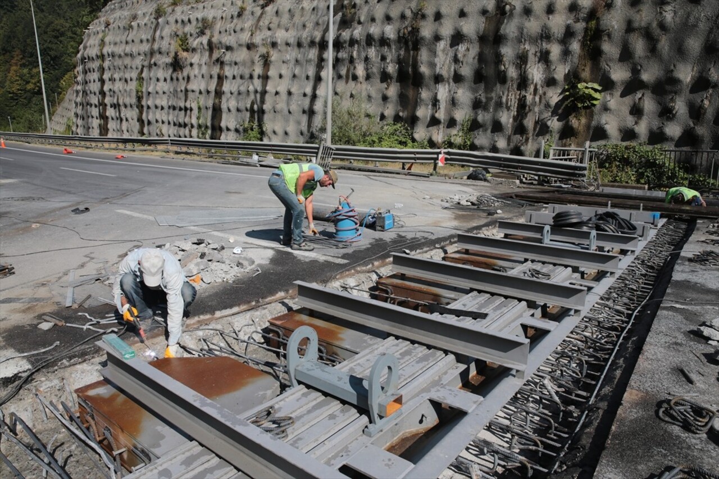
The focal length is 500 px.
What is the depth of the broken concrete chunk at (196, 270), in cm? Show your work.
Edge pixels: (184, 273), (208, 261)
Physical span ≈ 33.3 cm
Apparent span = √((208 - 184)² + (273 - 261)²) = 27 px
Distance = focal length · physical span / apparent span = 500 · 33.3 / 27 = 616.7 cm
